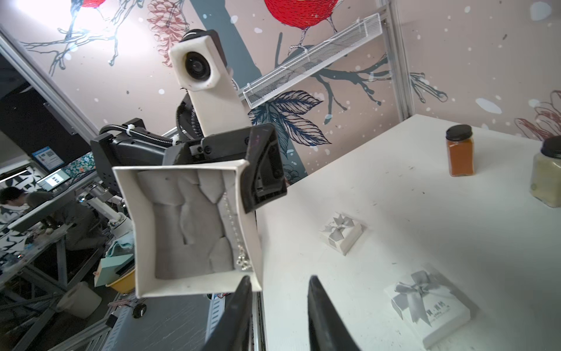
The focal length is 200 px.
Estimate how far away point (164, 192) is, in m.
0.12
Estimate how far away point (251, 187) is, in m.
0.13
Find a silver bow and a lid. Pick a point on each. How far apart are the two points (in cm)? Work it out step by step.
Silver bow: pixel (343, 222), depth ≈ 46.6 cm
Lid: pixel (458, 133), depth ≈ 41.6 cm
Difference across the image ≈ 29.4 cm
Depth difference = 46.6 - 41.6 = 5.0 cm
Total distance = sqrt(difference across the image^2 + depth difference^2) = sqrt(29.4^2 + 5.0^2) = 29.8 cm
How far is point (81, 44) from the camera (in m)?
0.56
